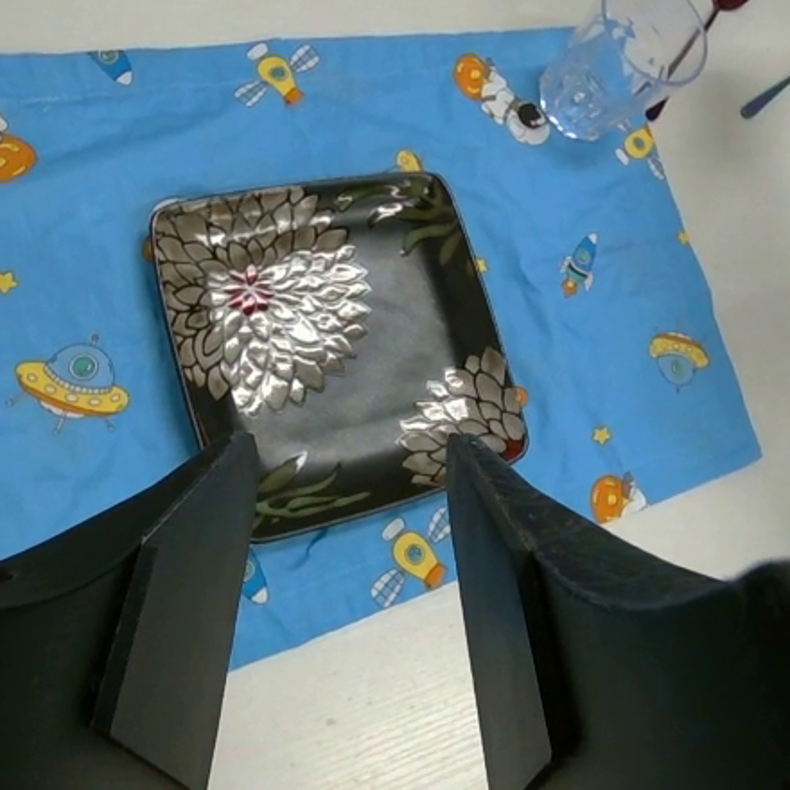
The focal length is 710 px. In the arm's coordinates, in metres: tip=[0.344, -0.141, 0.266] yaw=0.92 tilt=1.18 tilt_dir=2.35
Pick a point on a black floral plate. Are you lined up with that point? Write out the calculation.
Black floral plate: at (331, 322)
Going straight down, the gripper lands at: (213, 516)
Offset right in the picture ≈ 0.061 m
Offset up in the picture ≈ 0.114 m
Picture right, in the arm's axes = (cos(yaw), sin(yaw)) = (cos(0.92), sin(0.92)) = (0.606, 0.796)
Picture up, in the arm's axes = (-sin(yaw), cos(yaw)) = (-0.796, 0.606)
Move = offset right × picture right + offset up × picture up = 0.061 × (0.606, 0.796) + 0.114 × (-0.796, 0.606) = (-0.054, 0.118) m
Goal = tip + move = (0.344, -0.141) + (-0.054, 0.118) = (0.290, -0.023) m
Distance to move = √((-0.054)² + 0.118²) = 0.130 m
Lined up (within 0.02 m)? 0.130 ≥ 0.02, so no
